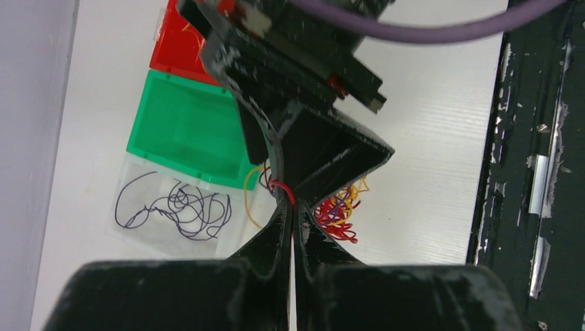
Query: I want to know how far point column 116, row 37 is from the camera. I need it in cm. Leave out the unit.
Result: 52.5
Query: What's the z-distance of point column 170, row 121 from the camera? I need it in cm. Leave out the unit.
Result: 46.2
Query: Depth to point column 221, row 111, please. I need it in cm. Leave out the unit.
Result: 46.2
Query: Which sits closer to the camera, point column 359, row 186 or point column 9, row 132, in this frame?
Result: point column 359, row 186
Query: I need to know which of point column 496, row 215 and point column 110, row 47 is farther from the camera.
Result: point column 110, row 47
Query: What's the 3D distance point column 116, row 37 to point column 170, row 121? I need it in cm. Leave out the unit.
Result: 21.2
